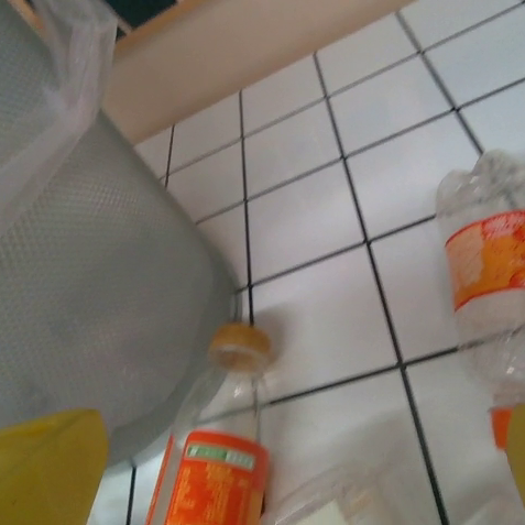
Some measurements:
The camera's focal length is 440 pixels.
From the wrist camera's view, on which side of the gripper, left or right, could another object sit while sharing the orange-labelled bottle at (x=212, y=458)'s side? Left
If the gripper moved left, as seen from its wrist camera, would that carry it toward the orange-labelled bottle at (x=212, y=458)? Yes
